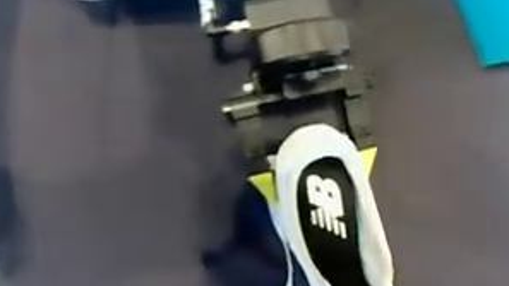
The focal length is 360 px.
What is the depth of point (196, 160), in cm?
35.6
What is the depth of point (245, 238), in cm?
35.7
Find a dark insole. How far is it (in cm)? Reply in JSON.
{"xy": [326, 189], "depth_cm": 32.1}
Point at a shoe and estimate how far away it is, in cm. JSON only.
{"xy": [329, 223], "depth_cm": 32.2}
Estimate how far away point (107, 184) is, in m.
0.349
